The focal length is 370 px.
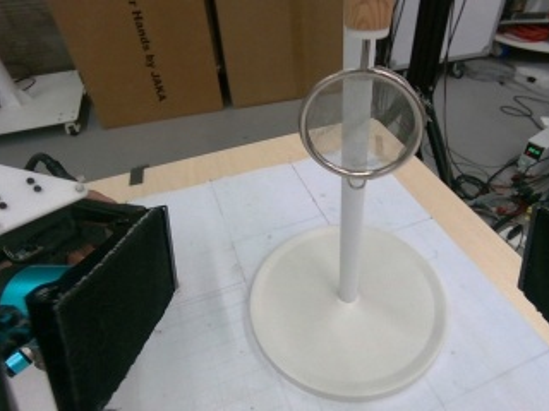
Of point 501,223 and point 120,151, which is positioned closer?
point 501,223

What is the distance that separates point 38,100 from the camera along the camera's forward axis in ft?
6.795

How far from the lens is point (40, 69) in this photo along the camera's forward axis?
2.330 metres

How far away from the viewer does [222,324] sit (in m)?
0.397

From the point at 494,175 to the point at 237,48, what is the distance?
4.331ft

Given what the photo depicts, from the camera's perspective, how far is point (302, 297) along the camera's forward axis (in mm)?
400

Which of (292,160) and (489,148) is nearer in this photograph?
(292,160)

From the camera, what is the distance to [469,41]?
2202 millimetres

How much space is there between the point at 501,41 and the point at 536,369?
102.76 inches

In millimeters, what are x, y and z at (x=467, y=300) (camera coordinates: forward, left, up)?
(386, -209, -103)

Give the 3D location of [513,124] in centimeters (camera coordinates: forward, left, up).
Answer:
(179.8, -122.4, 41.8)

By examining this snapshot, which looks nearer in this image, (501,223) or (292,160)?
(292,160)

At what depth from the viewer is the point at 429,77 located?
1327mm

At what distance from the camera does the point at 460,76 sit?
2.214 meters

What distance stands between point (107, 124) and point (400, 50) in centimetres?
161.3

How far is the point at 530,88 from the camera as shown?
6.741 feet

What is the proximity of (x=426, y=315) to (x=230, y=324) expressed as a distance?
0.663 feet
